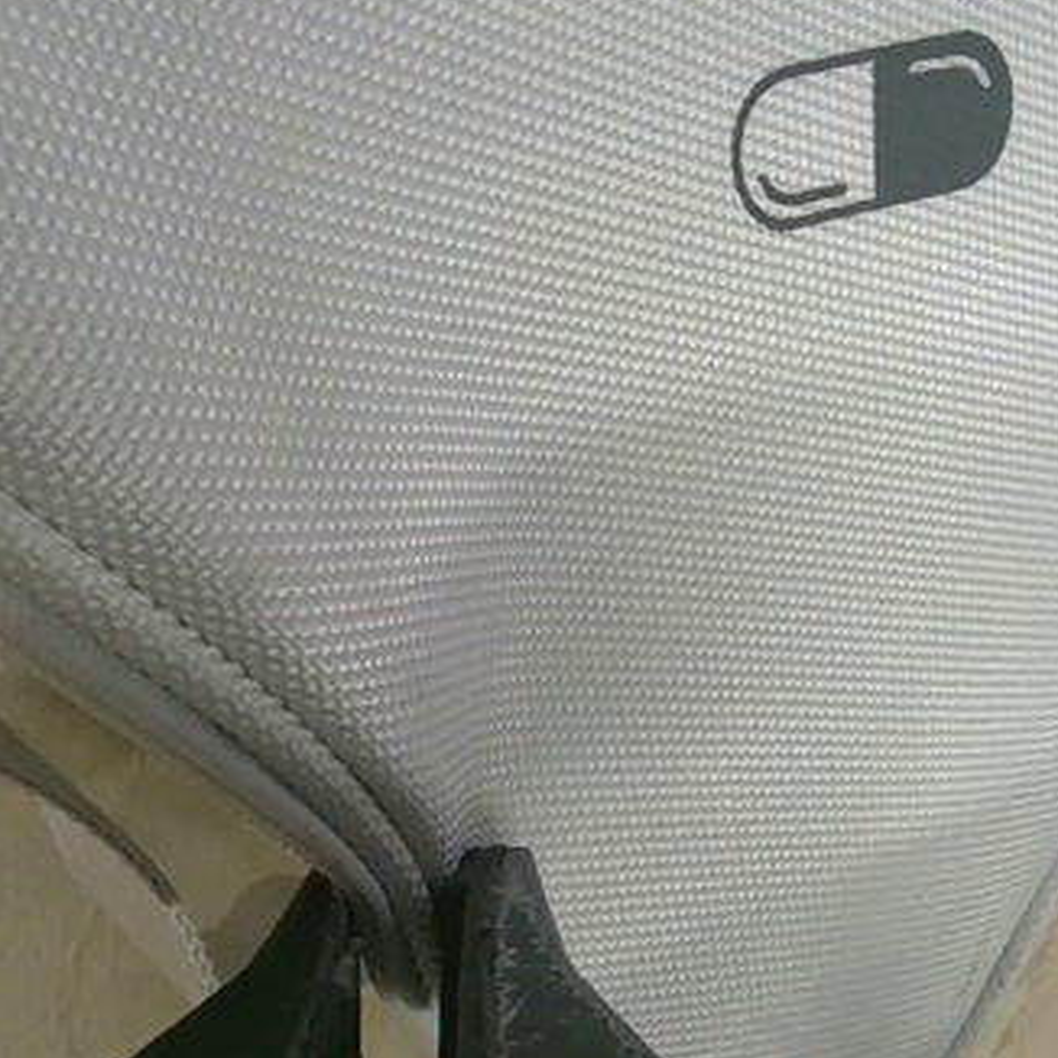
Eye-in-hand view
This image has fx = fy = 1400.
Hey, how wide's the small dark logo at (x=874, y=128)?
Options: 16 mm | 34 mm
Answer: 16 mm
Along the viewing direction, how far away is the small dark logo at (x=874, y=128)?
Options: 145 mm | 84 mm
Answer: 145 mm
